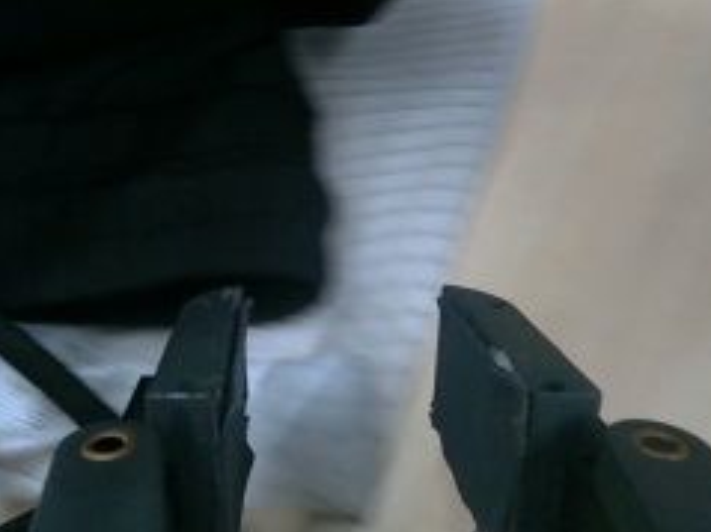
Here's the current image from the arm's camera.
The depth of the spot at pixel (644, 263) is 14.0 cm.
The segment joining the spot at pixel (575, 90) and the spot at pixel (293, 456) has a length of 11.0 cm.
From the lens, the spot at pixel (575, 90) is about 16.2 cm away.
